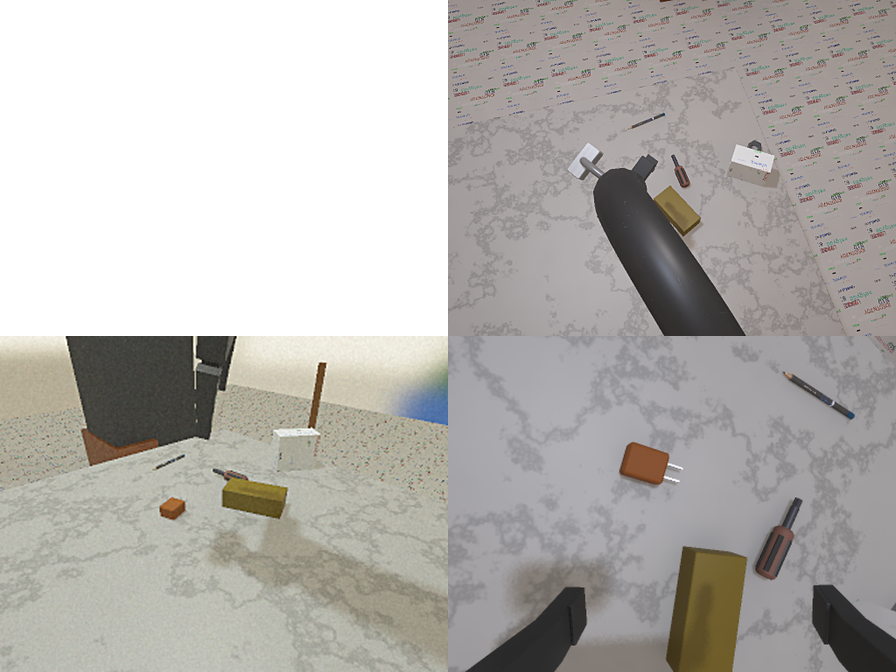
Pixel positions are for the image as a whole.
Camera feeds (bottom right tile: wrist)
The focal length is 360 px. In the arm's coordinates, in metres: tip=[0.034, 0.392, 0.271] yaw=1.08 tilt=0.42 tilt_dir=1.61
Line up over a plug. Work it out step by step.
Plug: at (646, 464)
Spot straight below the gripper: (625, 545)
Gap right in the picture ≈ 0.015 m
Gap up in the picture ≈ 0.075 m
Picture right, in the arm's axes = (cos(yaw), sin(yaw)) = (cos(1.08), sin(1.08)) = (0.471, 0.882)
Picture up, in the arm's axes = (-sin(yaw), cos(yaw)) = (-0.882, 0.471)
Move = gap right · picture right + gap up · picture up = 0.015 · (0.471, 0.882) + 0.075 · (-0.882, 0.471) = (-0.059, 0.049) m
Target = tip + move = (0.034, 0.392) + (-0.059, 0.049) = (-0.025, 0.441) m
Length of the move = √((-0.059)² + 0.049²) = 0.077 m
Already lined up (within 0.02 m)? 0.077 ≥ 0.02, so no
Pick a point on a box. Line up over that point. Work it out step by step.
Box: at (707, 613)
Spot straight below the gripper: (625, 545)
Gap right in the picture ≈ 0.065 m
Gap up in the picture ≈ -0.058 m
Picture right, in the arm's axes = (cos(yaw), sin(yaw)) = (cos(1.08), sin(1.08)) = (0.471, 0.882)
Picture up, in the arm's axes = (-sin(yaw), cos(yaw)) = (-0.882, 0.471)
Move = gap right · picture right + gap up · picture up = 0.065 · (0.471, 0.882) + (-0.058) · (-0.882, 0.471) = (0.082, 0.030) m
Target = tip + move = (0.034, 0.392) + (0.082, 0.030) = (0.116, 0.422) m
Length of the move = √(0.082² + 0.030²) = 0.087 m
Already lined up (within 0.02 m)? 0.087 ≥ 0.02, so no
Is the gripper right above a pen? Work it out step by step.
Pen: at (819, 396)
Spot straight below the gripper: (625, 545)
Gap right in the picture ≈ 0.220 m
Gap up in the picture ≈ 0.156 m
Picture right, in the arm's axes = (cos(yaw), sin(yaw)) = (cos(1.08), sin(1.08)) = (0.471, 0.882)
Picture up, in the arm's axes = (-sin(yaw), cos(yaw)) = (-0.882, 0.471)
Move = gap right · picture right + gap up · picture up = 0.220 · (0.471, 0.882) + 0.156 · (-0.882, 0.471) = (-0.034, 0.268) m
Target = tip + move = (0.034, 0.392) + (-0.034, 0.268) = (0.000, 0.660) m
Length of the move = √((-0.034)² + 0.268²) = 0.270 m
Lined up (within 0.02 m)? 0.270 ≥ 0.02, so no
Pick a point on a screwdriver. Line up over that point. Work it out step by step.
Screwdriver: at (777, 545)
Spot straight below the gripper: (625, 545)
Gap right in the picture ≈ 0.150 m
Gap up in the picture ≈ -0.005 m
Picture right, in the arm's axes = (cos(yaw), sin(yaw)) = (cos(1.08), sin(1.08)) = (0.471, 0.882)
Picture up, in the arm's axes = (-sin(yaw), cos(yaw)) = (-0.882, 0.471)
Move = gap right · picture right + gap up · picture up = 0.150 · (0.471, 0.882) + (-0.005) · (-0.882, 0.471) = (0.075, 0.130) m
Target = tip + move = (0.034, 0.392) + (0.075, 0.130) = (0.109, 0.522) m
Length of the move = √(0.075² + 0.130²) = 0.150 m
Already lined up (within 0.02 m)? 0.150 ≥ 0.02, so no
